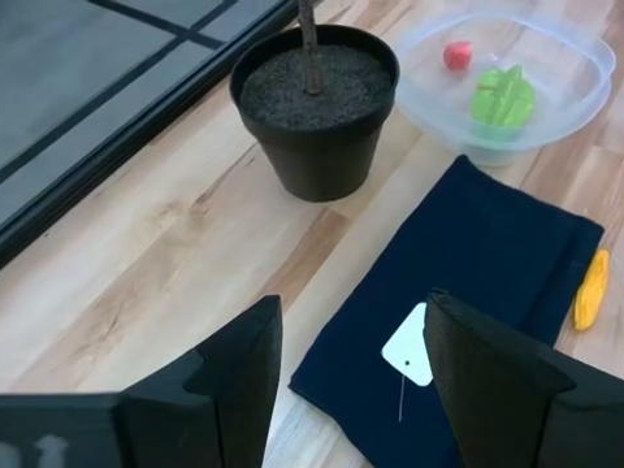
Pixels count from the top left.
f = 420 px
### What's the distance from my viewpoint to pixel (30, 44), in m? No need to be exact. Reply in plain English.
2.22 meters or so.

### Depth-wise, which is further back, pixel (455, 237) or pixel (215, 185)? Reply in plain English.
Pixel (215, 185) sits farther back.

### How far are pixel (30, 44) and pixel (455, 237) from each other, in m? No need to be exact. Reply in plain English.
approx 2.68 meters

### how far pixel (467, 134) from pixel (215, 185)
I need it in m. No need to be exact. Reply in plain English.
Straight line: 0.22 meters.

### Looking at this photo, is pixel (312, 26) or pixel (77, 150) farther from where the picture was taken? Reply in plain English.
Pixel (77, 150) is the more distant one.

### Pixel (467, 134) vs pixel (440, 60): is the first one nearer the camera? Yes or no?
yes

